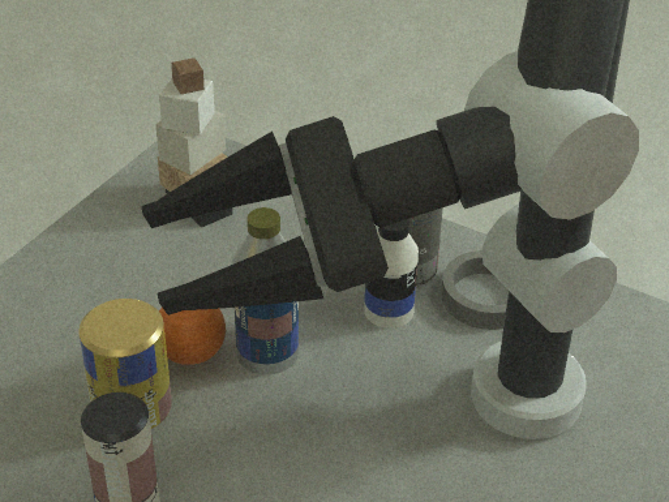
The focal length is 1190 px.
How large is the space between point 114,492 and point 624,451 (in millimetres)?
465

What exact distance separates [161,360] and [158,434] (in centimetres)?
8.1

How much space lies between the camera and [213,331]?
115.5cm

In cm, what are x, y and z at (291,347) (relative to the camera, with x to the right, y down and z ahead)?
(-4.2, 9.4, 116.9)

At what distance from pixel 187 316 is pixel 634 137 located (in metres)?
0.52

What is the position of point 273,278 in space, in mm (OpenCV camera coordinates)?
(-39, 17, 767)

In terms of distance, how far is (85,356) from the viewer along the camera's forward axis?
3.504 ft

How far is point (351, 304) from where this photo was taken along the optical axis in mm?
1255

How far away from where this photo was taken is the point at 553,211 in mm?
777

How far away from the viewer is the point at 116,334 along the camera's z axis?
1062mm

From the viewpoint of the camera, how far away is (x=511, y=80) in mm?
782

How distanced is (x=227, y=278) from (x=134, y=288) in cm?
51.5

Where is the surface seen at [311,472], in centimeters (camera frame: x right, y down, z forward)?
(-2.1, 20.0, 108.6)

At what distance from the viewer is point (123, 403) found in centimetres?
96.8

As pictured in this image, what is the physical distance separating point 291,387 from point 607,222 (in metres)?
1.83

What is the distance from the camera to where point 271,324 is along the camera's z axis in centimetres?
113.3

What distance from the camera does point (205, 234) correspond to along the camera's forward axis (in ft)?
4.40
